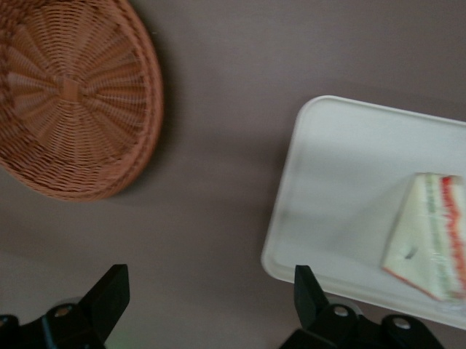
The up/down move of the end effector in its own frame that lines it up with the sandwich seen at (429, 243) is 7 centimeters down.
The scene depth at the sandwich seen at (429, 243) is 37 centimeters.
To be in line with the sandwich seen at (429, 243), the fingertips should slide 27 centimeters right.
